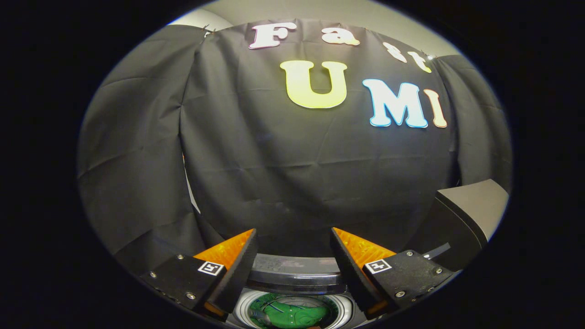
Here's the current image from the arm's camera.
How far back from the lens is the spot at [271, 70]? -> About 538 mm.
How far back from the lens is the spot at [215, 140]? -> About 533 mm.
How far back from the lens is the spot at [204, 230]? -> About 560 mm.
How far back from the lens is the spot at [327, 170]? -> About 658 mm.
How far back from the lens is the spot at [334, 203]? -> About 689 mm.
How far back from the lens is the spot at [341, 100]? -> About 605 mm.
